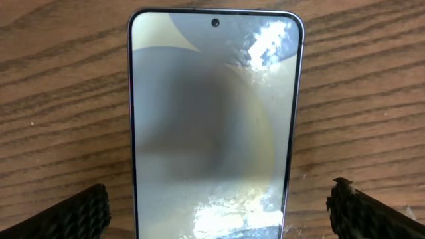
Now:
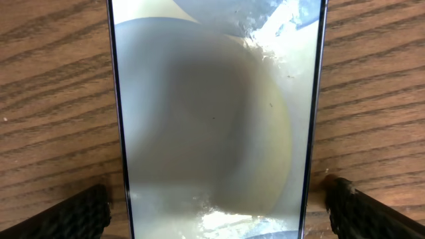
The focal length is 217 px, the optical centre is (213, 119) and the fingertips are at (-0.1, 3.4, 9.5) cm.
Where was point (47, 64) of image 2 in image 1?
[72, 78]
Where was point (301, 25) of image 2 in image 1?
[283, 58]
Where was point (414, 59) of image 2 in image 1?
[374, 87]
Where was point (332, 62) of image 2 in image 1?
[309, 86]
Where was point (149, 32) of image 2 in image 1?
[160, 57]
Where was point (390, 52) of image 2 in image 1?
[354, 80]
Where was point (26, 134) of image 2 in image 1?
[48, 137]
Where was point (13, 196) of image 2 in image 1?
[32, 191]
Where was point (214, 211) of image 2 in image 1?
[208, 208]
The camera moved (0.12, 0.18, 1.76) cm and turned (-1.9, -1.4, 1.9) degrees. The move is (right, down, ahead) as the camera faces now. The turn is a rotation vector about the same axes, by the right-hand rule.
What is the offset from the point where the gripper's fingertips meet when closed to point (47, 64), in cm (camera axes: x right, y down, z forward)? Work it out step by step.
Same point in image 1: (72, 78)
Lens distortion: small
With the camera's turn undone = (72, 78) rotated by (1.9, 1.4, -1.9) degrees = (77, 76)
Parallax in x = 77 - 47 = 30 px
Pixels from centre = 77 - 213 = -136 px
Depth = (focal length * move right - pixels from centre * move ahead) / parallax = (217 * 0.12 - (-136) * 1.76) / 30 = (26.04 - (-239.36)) / 30 = 265.4 / 30 = 8.8 cm
Right of the camera: about -6.9 cm
Down from the camera: about -2.3 cm
Offset = (right, down, depth) - fingertips = (-6.9, -2.3, 8.8) - (-0.1, 3.4, 9.5) = (-6.8, -5.7, -0.7) cm
Between the fingers? no
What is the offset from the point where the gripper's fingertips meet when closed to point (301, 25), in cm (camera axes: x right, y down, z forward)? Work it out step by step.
Same point in image 1: (283, 58)
Lens distortion: small
With the camera's turn undone = (283, 58) rotated by (1.9, 1.4, -1.9) degrees = (287, 47)
Parallax in y = 47 - 25 = 22 px
Pixels from centre = 47 - 119 = -72 px
Depth = (focal length * move down - pixels from centre * move ahead) / parallax = (217 * 0.18 - (-72) * 1.76) / 22 = (39.06 - (-126.72)) / 22 = 165.78 / 22 = 7.5 cm
Right of the camera = (x - centre x) * depth / focal length = (301 - 213) * 7.5 / 217 = 3.0 cm
Down from the camera = (y - centre y) * depth / focal length = (25 - 119) * 7.5 / 217 = -3.2 cm
Offset = (right, down, depth) - fingertips = (3.0, -3.2, 7.5) - (-0.1, 3.4, 9.5) = (3.1, -6.6, -2.0) cm
Between the fingers? no
